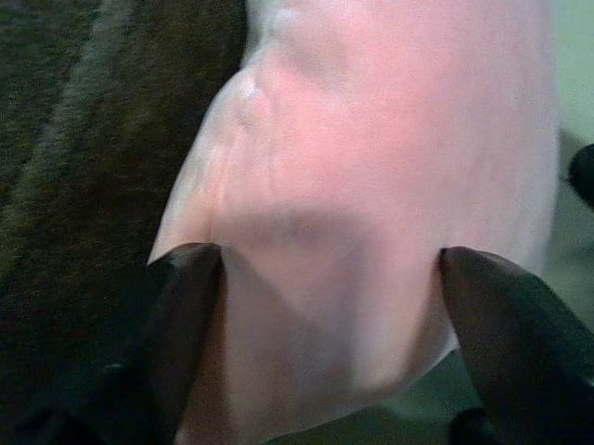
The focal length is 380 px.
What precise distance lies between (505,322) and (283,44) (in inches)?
3.46

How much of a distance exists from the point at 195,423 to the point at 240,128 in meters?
0.075

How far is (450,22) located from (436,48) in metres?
0.013

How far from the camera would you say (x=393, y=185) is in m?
0.098

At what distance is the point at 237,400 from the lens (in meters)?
0.091

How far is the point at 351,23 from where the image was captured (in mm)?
99

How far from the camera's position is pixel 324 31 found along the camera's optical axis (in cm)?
10.0

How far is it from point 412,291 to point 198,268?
5.6 centimetres

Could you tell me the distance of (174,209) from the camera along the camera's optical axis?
110mm

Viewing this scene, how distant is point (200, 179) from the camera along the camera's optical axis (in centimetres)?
10.7

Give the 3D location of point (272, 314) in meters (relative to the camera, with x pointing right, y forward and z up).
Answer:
(-0.007, 0.096, -0.023)

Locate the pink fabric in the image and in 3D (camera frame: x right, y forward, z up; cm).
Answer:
(371,168), at (1.8, 9.6, 1.4)

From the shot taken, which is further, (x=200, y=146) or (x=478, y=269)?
(x=200, y=146)

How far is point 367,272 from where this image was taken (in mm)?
97

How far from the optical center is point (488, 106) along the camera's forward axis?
0.125 m

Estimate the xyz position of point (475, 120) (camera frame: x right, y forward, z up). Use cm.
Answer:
(5.5, 11.9, 3.2)
